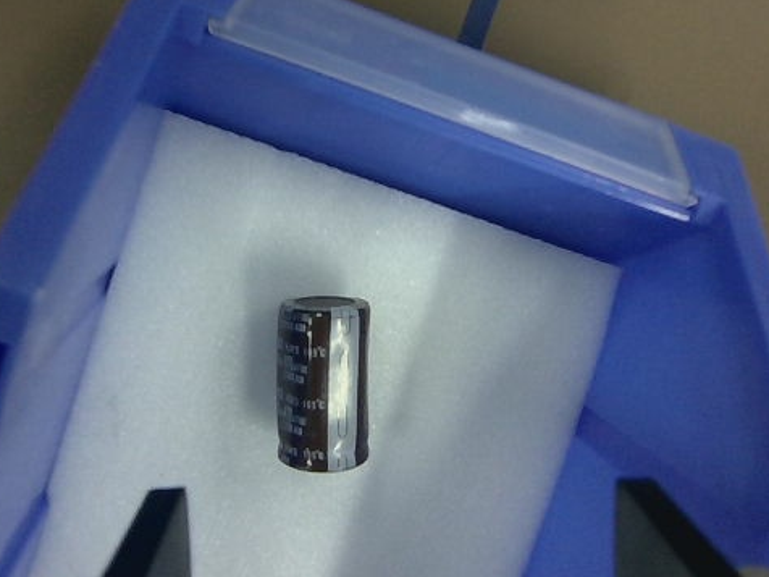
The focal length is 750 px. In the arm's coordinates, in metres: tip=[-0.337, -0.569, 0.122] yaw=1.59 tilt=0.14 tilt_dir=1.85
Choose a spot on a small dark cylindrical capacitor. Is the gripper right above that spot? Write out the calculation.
Small dark cylindrical capacitor: at (322, 332)
Spot straight below the gripper: (349, 405)
Offset right in the picture ≈ -0.009 m
Offset up in the picture ≈ 0.024 m
Picture right, in the arm's axes = (cos(yaw), sin(yaw)) = (cos(1.59), sin(1.59)) = (-0.019, 1.000)
Picture up, in the arm's axes = (-sin(yaw), cos(yaw)) = (-1.000, -0.019)
Move = offset right × picture right + offset up × picture up = -0.009 × (-0.019, 1.000) + 0.024 × (-1.000, -0.019) = (-0.024, -0.009) m
Target = tip + move = (-0.337, -0.569) + (-0.024, -0.009) = (-0.361, -0.578) m
Distance to move = √((-0.024)² + (-0.009)²) = 0.026 m
Lined up (within 0.02 m)? 0.026 ≥ 0.02, so no
